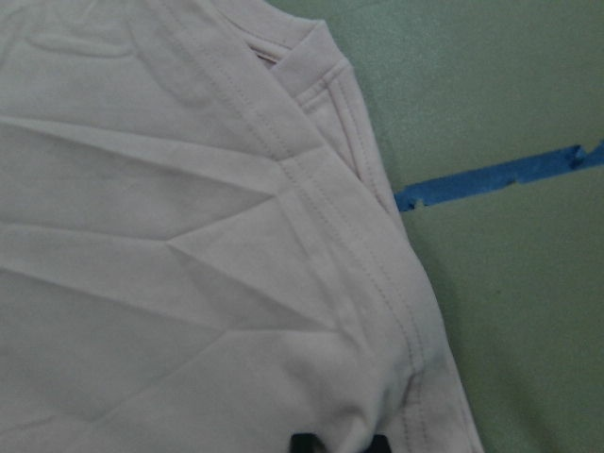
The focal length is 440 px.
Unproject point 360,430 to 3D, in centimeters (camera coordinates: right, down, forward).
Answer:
(1.9, 7.0, 14.8)

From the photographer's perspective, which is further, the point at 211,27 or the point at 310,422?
the point at 211,27

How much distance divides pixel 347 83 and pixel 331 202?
0.05 m

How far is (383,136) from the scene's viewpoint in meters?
0.18

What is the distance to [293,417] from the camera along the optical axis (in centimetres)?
15.8

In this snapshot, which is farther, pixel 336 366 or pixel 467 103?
pixel 467 103

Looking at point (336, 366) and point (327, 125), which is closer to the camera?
point (336, 366)

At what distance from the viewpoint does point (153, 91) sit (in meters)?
0.18

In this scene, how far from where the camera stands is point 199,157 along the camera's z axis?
0.580 feet

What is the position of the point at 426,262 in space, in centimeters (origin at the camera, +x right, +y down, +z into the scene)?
(4.7, 1.4, 16.8)

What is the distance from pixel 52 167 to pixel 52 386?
0.288 feet

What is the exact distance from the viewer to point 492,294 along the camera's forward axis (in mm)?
165

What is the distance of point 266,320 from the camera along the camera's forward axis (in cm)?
16.5

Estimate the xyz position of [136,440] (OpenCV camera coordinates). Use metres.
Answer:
(-0.062, 0.080, 0.162)

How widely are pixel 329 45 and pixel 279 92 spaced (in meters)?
0.03

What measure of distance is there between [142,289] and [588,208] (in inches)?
6.96

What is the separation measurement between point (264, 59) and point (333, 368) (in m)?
0.13

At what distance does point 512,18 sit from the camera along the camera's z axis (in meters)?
0.18

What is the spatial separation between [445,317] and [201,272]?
0.310 feet

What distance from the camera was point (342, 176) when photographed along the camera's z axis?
0.17m

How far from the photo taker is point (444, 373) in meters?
0.16
